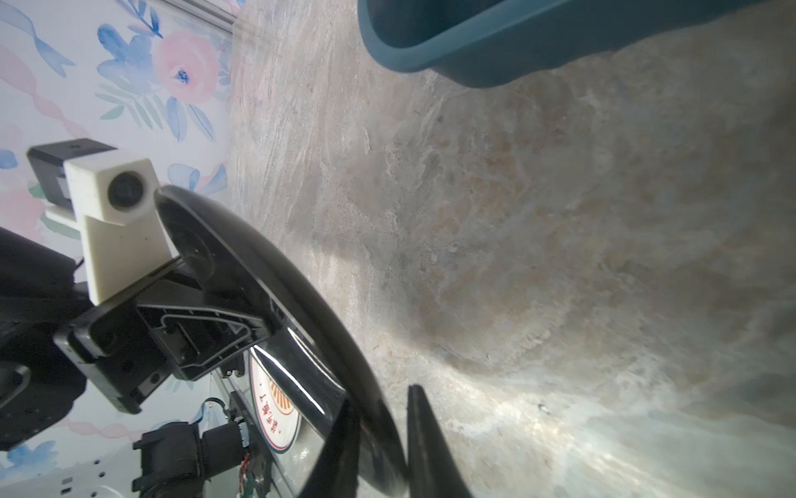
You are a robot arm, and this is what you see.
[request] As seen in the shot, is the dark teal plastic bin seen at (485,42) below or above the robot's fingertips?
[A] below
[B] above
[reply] [B]
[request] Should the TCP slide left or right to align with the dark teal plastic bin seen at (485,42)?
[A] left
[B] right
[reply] [B]
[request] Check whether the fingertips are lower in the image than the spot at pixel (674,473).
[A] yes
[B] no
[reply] [B]
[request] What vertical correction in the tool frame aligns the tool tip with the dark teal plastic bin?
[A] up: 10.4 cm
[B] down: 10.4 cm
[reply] [A]
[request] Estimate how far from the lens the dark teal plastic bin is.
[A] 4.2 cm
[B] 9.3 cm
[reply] [B]
